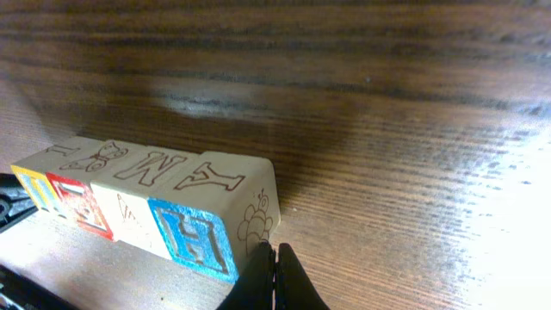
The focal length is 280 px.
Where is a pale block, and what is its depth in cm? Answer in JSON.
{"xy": [215, 206], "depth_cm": 7.8}
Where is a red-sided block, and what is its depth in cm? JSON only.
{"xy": [73, 190], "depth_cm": 11.0}
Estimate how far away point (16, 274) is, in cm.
44.7
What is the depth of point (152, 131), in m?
0.12
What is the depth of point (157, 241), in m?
0.10
